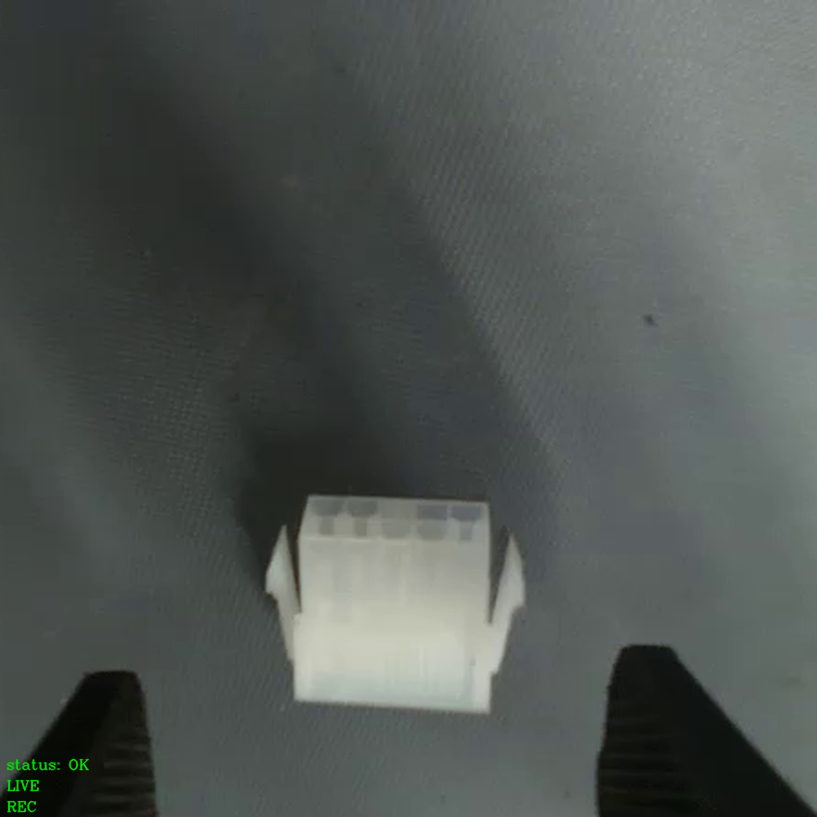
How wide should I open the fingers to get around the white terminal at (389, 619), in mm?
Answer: 30
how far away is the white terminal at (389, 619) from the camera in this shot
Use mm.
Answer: 133
